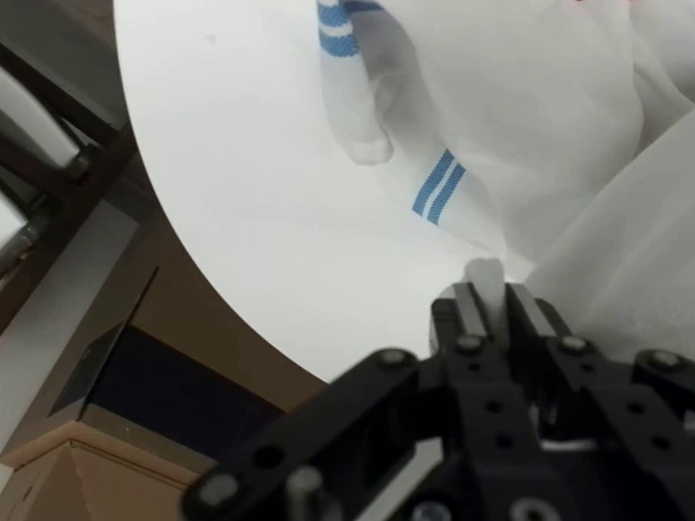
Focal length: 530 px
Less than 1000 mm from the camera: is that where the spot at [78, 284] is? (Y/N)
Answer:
N
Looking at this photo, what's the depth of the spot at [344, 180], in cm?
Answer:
45.3 cm
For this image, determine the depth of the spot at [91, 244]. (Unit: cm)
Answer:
151.9 cm
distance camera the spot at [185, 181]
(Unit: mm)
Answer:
487 mm
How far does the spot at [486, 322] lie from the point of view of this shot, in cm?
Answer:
14.5 cm
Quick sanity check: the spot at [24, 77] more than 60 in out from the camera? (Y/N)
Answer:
N
